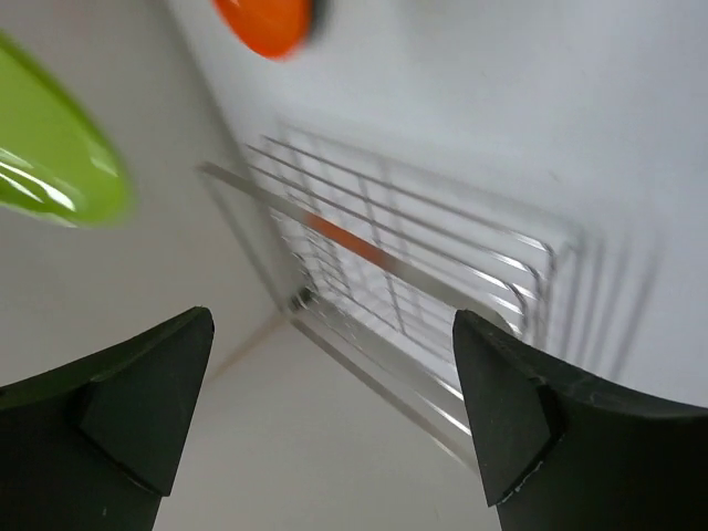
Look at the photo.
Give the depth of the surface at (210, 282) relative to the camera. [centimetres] 76.0
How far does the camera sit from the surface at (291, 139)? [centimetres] 54.2
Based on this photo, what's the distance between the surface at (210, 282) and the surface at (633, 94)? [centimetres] 67.1
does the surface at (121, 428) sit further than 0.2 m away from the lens No
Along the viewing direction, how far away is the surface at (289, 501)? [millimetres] 670
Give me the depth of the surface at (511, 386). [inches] 3.7
